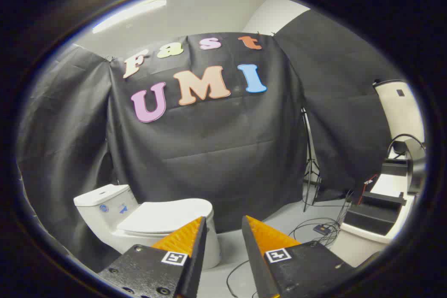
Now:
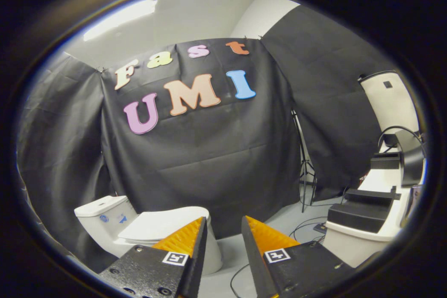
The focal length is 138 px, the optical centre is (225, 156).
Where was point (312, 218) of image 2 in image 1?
[313, 218]
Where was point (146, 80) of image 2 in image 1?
[155, 69]
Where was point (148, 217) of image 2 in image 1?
[150, 207]
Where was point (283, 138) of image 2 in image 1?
[291, 135]
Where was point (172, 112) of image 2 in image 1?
[180, 102]
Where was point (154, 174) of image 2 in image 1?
[158, 164]
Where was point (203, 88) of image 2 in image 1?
[213, 80]
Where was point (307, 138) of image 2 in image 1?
[315, 137]
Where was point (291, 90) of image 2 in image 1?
[302, 88]
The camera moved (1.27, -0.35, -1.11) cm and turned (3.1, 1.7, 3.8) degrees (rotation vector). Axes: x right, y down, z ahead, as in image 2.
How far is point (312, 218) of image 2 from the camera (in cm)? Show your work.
Match in image 1: (313, 218)
Lens distortion: too large to triangulate
Estimated depth ~ 59.0 cm
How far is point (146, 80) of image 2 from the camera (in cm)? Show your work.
Match in image 1: (155, 69)
Lens distortion: too large to triangulate
Estimated depth ~ 74.6 cm
